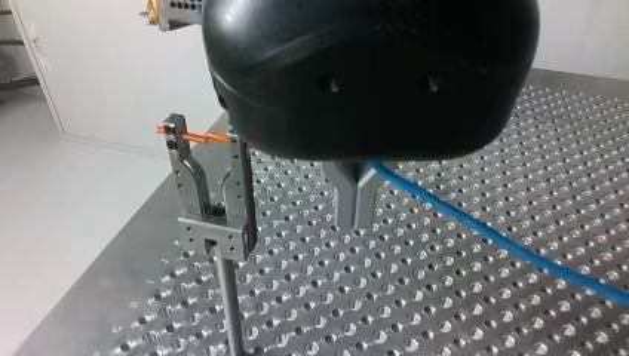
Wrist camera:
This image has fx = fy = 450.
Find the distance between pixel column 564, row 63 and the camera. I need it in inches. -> 35.9 inches
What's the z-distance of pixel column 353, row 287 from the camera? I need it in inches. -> 12.6 inches
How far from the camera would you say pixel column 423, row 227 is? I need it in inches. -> 14.4 inches
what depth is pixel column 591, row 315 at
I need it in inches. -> 12.3 inches
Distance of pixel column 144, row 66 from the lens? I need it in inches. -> 52.3 inches
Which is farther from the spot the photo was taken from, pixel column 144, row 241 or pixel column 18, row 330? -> pixel column 18, row 330
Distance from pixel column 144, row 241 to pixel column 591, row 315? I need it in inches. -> 12.9 inches
